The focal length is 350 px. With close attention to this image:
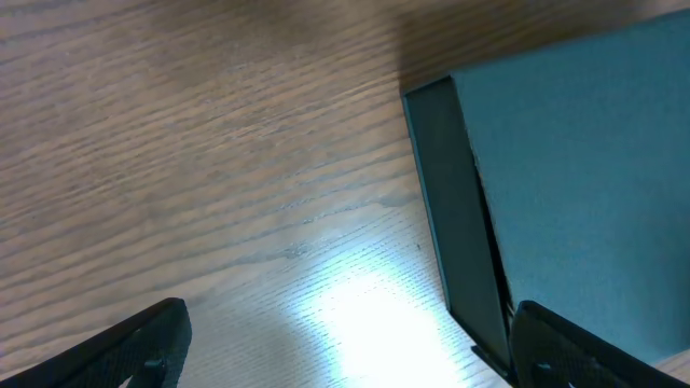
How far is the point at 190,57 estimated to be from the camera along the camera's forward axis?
0.739 feet

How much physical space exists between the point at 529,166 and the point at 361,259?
0.446ft

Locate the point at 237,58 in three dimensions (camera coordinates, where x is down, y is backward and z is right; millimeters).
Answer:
(-90, -230, -73)

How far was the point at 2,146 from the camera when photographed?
215 mm

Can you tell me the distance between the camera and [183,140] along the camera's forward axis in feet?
0.762

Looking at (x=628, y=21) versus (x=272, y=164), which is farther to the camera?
(x=628, y=21)

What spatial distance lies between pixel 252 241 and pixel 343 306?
0.086 meters

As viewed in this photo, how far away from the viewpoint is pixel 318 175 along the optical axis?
0.823 feet

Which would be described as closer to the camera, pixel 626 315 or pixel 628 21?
pixel 626 315

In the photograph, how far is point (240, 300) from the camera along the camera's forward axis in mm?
256

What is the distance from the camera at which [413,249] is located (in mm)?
273

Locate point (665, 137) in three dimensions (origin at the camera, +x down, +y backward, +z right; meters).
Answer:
(-0.032, -0.191, 0.175)

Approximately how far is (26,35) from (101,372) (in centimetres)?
24.3

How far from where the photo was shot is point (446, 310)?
28.7cm

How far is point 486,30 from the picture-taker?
25.5 cm

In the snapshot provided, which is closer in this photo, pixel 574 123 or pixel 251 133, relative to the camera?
pixel 574 123

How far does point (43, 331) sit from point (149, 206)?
11.2cm
